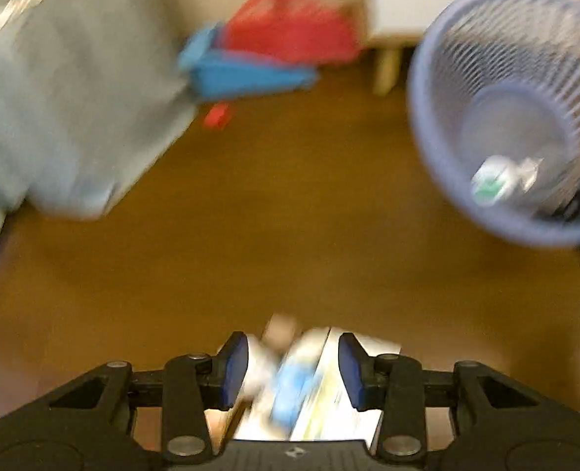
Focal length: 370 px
depth to the spot at pixel (368, 51): 694 mm
the spot at pixel (149, 283) minus the spot at pixel (564, 87) depth: 138 mm
farther object (the spot at pixel (306, 116) | the spot at pixel (513, 55)): the spot at pixel (306, 116)
